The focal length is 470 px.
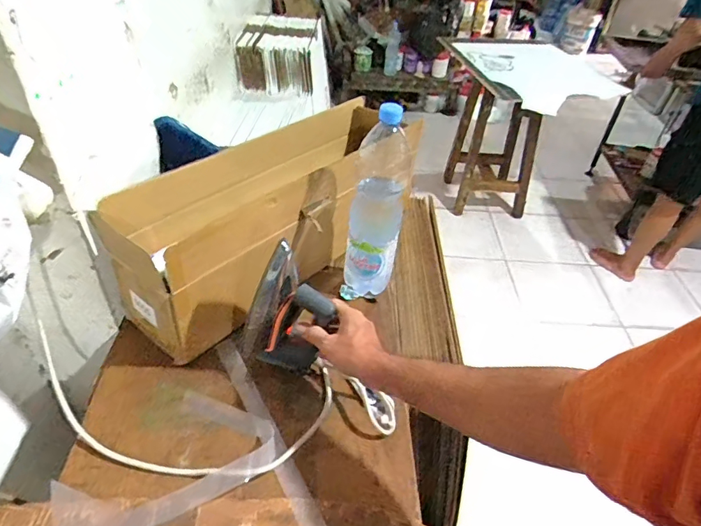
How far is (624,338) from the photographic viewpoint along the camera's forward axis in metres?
1.934

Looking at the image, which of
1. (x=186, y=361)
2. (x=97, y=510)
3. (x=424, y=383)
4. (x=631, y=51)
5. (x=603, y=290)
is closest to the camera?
(x=424, y=383)

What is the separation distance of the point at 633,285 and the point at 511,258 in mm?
537

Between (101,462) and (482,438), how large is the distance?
1.578 ft

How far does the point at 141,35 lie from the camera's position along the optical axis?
3.921 feet

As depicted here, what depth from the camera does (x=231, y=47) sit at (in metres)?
1.978

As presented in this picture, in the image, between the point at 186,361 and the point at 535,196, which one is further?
the point at 535,196

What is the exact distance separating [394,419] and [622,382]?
372 millimetres

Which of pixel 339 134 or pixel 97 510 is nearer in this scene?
pixel 97 510

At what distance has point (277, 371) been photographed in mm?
717

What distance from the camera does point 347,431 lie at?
2.140 ft

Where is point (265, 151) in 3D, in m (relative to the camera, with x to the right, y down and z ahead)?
(-0.156, -0.204, 0.863)

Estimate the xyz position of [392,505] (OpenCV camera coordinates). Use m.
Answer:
(0.053, 0.303, 0.587)

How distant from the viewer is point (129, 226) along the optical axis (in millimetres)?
698

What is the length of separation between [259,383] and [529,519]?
669 mm

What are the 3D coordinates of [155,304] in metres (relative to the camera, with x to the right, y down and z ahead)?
(-0.269, 0.057, 0.651)

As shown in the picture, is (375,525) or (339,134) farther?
(339,134)

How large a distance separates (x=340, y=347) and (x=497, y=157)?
2.324 meters

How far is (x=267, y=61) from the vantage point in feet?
6.716

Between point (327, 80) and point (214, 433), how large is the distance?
2.249 metres

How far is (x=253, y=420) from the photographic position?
64.7 cm

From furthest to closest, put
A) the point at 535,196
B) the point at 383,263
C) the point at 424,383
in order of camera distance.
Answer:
1. the point at 535,196
2. the point at 383,263
3. the point at 424,383

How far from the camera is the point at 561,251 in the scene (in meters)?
2.352
